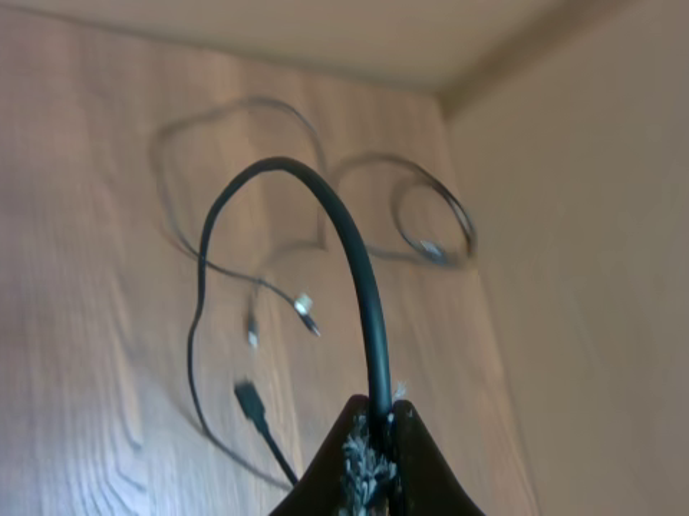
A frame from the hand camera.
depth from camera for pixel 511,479 0.701 meters.
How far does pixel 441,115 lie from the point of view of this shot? 0.838 meters.
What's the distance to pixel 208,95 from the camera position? 0.603 meters.
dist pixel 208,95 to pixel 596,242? 0.555 meters.
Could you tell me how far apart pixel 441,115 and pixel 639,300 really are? 0.461 meters.
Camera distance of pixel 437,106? 0.836 meters.
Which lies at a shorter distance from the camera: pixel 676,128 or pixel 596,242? Pixel 676,128.
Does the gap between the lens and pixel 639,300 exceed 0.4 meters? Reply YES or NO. YES.
